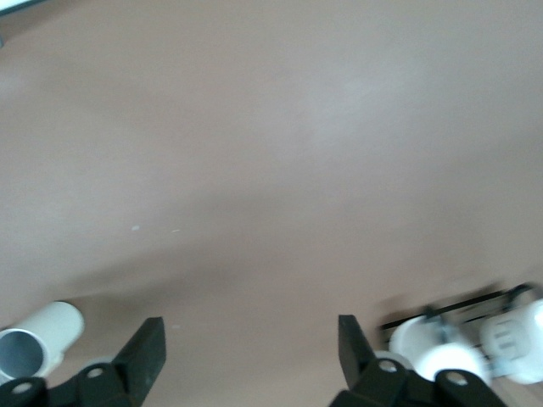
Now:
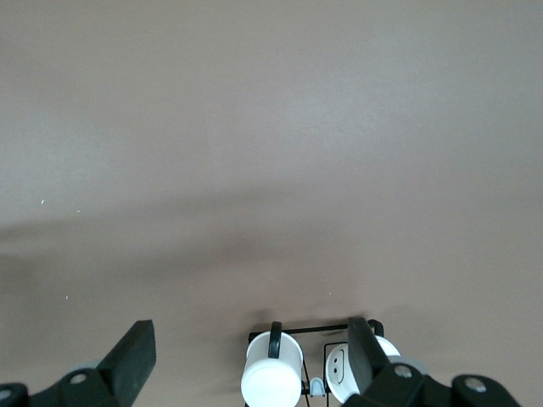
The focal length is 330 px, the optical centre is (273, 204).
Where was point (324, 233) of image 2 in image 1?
[445, 203]
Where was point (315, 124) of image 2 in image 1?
[419, 88]
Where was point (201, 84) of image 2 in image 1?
[292, 68]
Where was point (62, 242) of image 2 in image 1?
[163, 267]
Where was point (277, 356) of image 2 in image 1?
[448, 340]
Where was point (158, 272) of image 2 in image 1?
[272, 279]
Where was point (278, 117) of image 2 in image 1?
[380, 88]
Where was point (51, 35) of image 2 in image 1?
[123, 45]
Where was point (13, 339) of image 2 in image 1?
hidden
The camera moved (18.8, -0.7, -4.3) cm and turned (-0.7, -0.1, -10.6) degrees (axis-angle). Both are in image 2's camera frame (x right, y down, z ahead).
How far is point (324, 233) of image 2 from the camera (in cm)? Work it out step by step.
In image 1: (445, 203)
Lens distortion: small
Corrected for the turn = (445, 203) rotated by (0.7, 0.1, 10.6) degrees = (443, 231)
Disparity in x = 443 − 324 = 119 px
Pixels from centre = 443 − 273 = 170 px
Depth = (focal length × move right − pixels from centre × move ahead) ÷ disparity = (330 × 18.8 − 170 × (-4.3)) ÷ 119 = (6204 − (-731)) ÷ 119 = 6935 ÷ 119 = 58.3 cm
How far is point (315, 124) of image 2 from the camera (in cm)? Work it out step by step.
In image 1: (419, 88)
Lens distortion: small
Corrected for the turn = (419, 88) rotated by (0.7, 0.1, 10.6) degrees = (440, 112)
Disparity in x = 440 − 315 = 125 px
Pixels from centre = 440 − 273 = 167 px
Depth = (focal length × move right − pixels from centre × move ahead) ÷ disparity = (330 × 18.8 − 167 × (-4.3)) ÷ 125 = (6204 − (-718.1)) ÷ 125 = 6922.1 ÷ 125 = 55.4 cm
